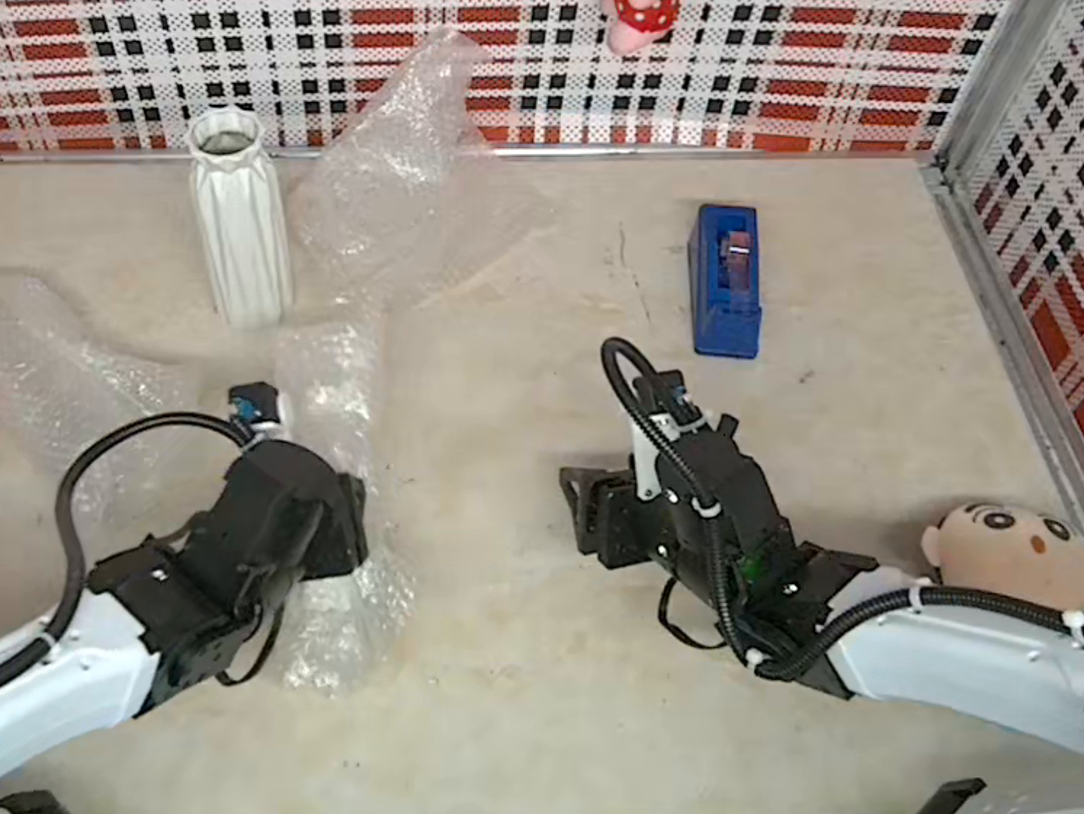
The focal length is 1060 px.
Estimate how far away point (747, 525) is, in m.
0.676
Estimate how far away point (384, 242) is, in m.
1.149
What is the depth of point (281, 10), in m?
1.137
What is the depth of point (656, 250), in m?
1.159
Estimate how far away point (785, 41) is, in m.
1.180
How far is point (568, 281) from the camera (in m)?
1.128
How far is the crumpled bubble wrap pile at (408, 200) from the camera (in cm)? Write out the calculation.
Opposite edges: (358, 112), (459, 288)
Real size: about 22.9 cm
Size in pixels = sqrt((459 - 358)^2 + (288 - 112)^2) = 203 px
Distance from the camera = focal length * real size / size in pixels = 1060 * 22.9 / 203 = 119.6 cm
